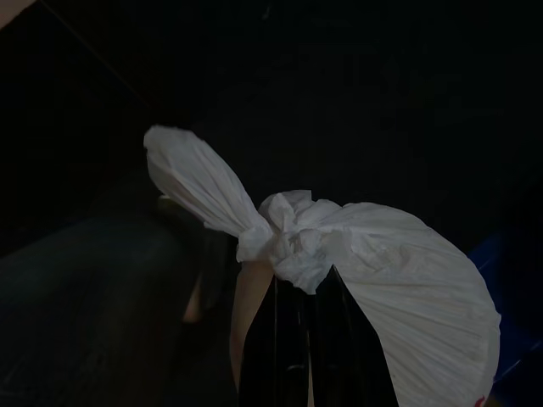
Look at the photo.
<question>In terms of distance to the camera, which is greater: the spot at pixel (296, 273) or the crinkly white plastic bag at (382, 271)?</question>
<answer>crinkly white plastic bag at (382, 271)</answer>
<question>Say the depth of the spot at pixel (348, 298). [cm] Just the number.</question>
<answer>7.9</answer>
<question>Which is nearer to the camera, would you say: the spot at pixel (354, 253) or the spot at pixel (238, 231)?</question>
<answer>spot at pixel (238, 231)</answer>
<question>Please report the distance between the lens and the spot at pixel (453, 364). [cm] Just the number.</question>
<answer>12.2</answer>
<question>What depth would a depth sensor at the camera report for the spot at pixel (279, 279)? [cm] Just the number.</question>
<answer>8.3</answer>
